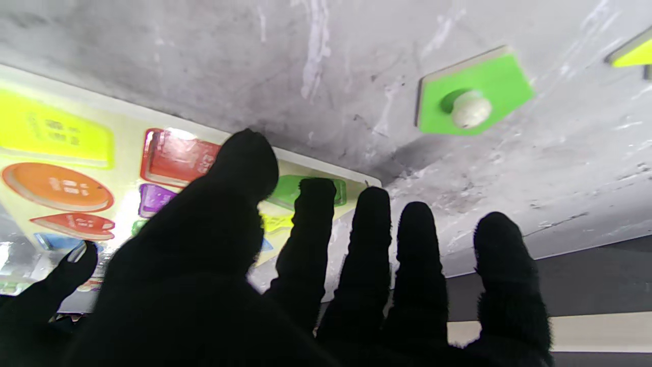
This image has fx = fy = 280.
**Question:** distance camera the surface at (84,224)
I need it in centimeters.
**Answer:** 18.1 centimeters

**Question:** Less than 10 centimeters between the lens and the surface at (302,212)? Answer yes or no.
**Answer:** no

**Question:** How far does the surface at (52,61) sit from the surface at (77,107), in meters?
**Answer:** 0.019 meters

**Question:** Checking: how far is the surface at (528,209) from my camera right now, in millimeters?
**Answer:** 208 millimeters

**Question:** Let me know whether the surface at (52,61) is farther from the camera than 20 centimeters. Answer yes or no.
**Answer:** no

